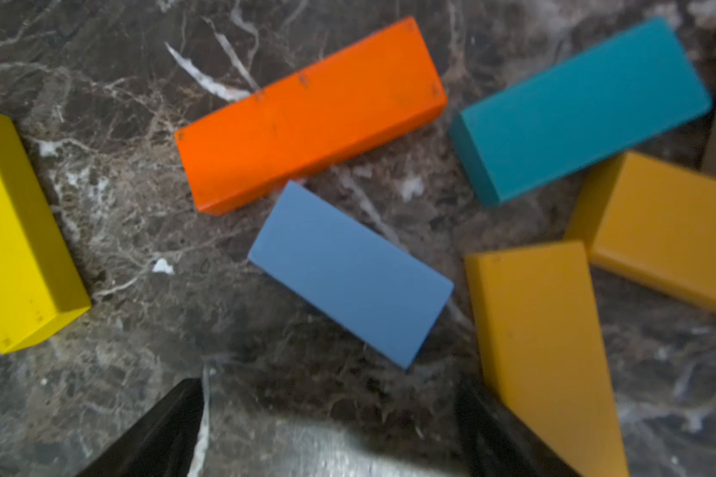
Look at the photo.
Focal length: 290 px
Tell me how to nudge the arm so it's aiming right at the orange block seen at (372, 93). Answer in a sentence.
Depth aside, aligning with the orange block seen at (372, 93) needs a move of 1.4cm to the right and 8.2cm up.
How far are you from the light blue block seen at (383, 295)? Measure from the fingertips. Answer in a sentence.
The distance separating the light blue block seen at (383, 295) from the fingertips is 3.6cm.
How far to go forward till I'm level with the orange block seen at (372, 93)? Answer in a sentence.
The approach depth from the fingertips to the orange block seen at (372, 93) is about 3.9cm.
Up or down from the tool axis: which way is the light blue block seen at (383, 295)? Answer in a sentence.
In the gripper's frame, the vertical direction toward the light blue block seen at (383, 295) is up.
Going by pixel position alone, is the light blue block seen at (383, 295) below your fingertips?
No.
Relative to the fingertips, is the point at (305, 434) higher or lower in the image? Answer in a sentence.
In the image, the point at (305, 434) appears lower than the fingertips.
